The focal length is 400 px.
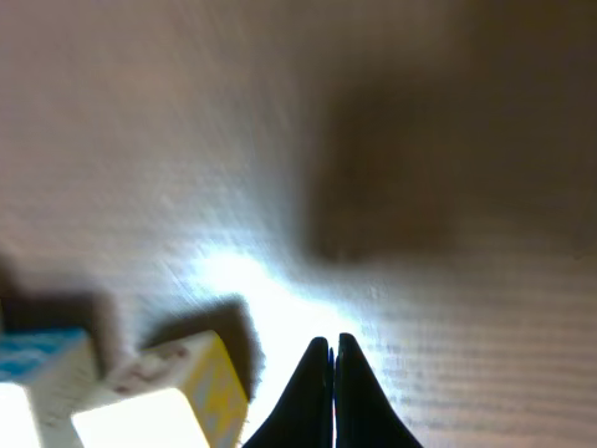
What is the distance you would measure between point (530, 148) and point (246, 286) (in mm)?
91

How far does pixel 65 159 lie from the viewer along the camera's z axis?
0.124 metres

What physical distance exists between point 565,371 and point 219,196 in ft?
0.386

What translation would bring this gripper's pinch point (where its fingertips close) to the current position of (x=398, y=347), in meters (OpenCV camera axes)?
(0.025, 0.004, 0.028)

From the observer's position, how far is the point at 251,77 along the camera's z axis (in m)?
0.112

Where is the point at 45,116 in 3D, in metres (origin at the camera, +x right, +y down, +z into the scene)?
(-0.073, -0.031, 0.122)

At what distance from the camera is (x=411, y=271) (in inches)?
4.63

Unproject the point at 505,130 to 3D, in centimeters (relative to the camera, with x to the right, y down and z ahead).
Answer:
(5.7, -2.6, 10.6)

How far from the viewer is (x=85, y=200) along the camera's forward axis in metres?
0.126

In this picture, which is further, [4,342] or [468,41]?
[4,342]

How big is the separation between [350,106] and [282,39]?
26 mm

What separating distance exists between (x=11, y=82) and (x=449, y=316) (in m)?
0.145

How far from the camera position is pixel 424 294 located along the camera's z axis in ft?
0.388

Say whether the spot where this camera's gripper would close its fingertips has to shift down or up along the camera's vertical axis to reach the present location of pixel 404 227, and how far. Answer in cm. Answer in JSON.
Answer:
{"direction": "up", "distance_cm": 3.4}

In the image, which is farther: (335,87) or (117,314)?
(117,314)

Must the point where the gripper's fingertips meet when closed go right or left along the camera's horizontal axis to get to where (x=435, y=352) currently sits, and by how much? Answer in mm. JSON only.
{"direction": "right", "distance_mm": 36}

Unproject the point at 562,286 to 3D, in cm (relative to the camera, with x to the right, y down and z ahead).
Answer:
(7.8, 1.8, 11.3)

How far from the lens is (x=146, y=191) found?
0.123 metres

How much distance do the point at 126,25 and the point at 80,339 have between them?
0.095 metres

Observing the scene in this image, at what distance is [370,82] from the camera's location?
4.28 inches

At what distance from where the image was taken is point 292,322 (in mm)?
125

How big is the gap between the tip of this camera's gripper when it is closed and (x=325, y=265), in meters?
0.034

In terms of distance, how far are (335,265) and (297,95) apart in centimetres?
5.0

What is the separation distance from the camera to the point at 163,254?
12.6 cm
